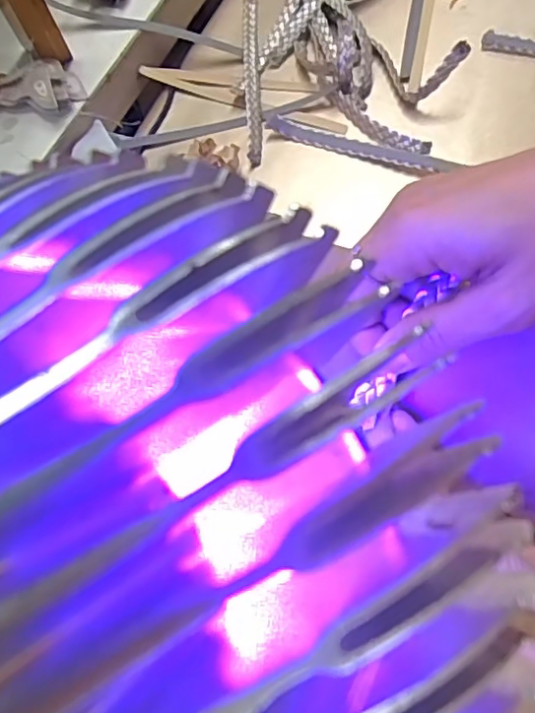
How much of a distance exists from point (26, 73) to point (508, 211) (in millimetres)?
405

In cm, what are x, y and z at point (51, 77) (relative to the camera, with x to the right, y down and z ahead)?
(-16.3, -21.5, 44.1)

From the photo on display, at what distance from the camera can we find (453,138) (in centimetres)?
42.5

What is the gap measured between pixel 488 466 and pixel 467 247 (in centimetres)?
10.9

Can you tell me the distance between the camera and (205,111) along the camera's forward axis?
1.560 feet

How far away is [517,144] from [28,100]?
0.379 meters

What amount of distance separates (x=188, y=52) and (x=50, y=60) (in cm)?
11.2

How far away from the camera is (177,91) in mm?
485

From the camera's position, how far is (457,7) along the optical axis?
469mm

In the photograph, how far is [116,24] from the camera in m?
0.481

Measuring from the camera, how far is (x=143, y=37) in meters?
0.479

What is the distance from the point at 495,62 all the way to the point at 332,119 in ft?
0.449

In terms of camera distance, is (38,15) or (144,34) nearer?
(38,15)

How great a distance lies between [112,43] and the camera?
18.91 inches

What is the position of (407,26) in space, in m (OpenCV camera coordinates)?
(0.119, -0.279, 0.467)

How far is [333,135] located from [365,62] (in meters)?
0.066

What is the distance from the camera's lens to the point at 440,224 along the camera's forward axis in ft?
0.638

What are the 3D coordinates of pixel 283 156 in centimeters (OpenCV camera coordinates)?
(1.4, -16.1, 45.1)

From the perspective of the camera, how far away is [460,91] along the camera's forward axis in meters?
0.437
